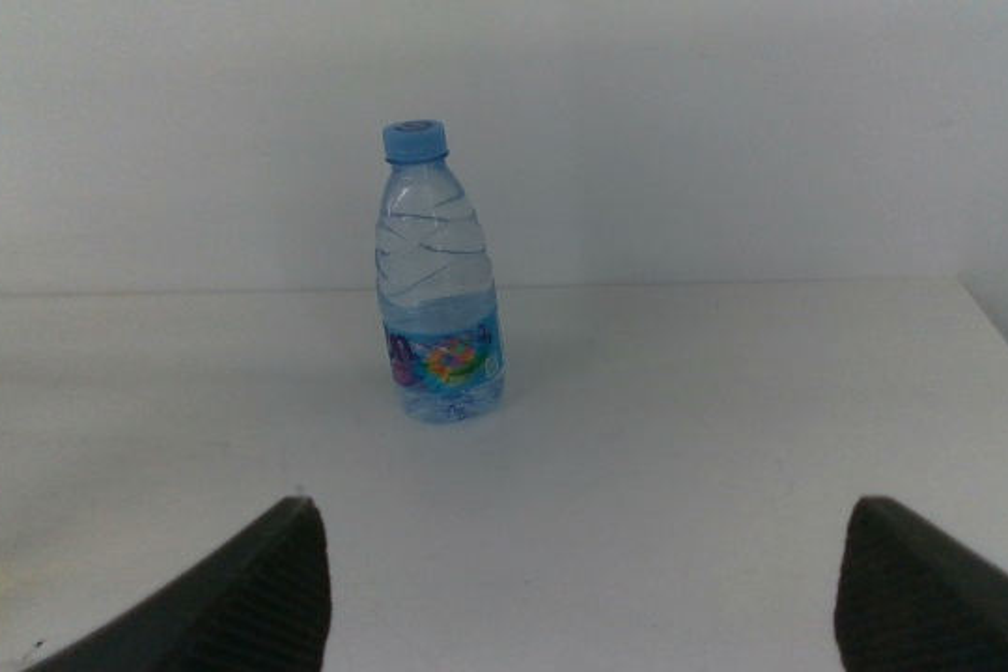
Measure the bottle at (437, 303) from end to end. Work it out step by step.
Actual span ≈ 16.6 cm
Edges: (408, 121), (457, 419)
Span in pixels = √((457 - 408)² + (419 - 121)²) = 302 px
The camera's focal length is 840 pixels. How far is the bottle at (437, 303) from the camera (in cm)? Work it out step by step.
Distance from the camera = focal length × actual span / span in pixels = 840 × 16.6 / 302 = 46.2 cm
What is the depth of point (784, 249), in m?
0.628
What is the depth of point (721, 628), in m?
0.335
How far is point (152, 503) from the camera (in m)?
0.435
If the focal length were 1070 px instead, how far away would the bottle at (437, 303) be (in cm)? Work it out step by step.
Distance from the camera = focal length × actual span / span in pixels = 1070 × 16.6 / 302 = 58.8 cm
